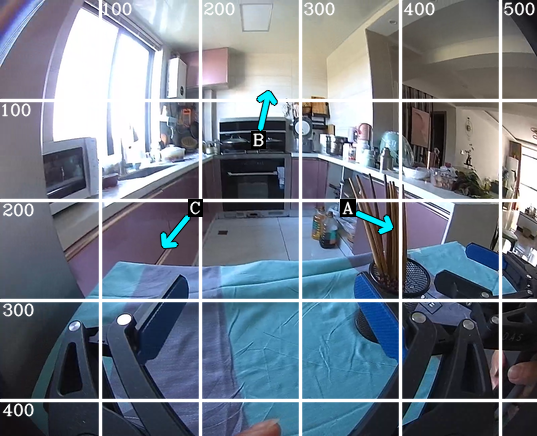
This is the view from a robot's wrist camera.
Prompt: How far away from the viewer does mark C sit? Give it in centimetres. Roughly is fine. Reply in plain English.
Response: Approximately 103 cm.

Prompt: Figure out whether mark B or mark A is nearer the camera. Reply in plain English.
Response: Mark A.

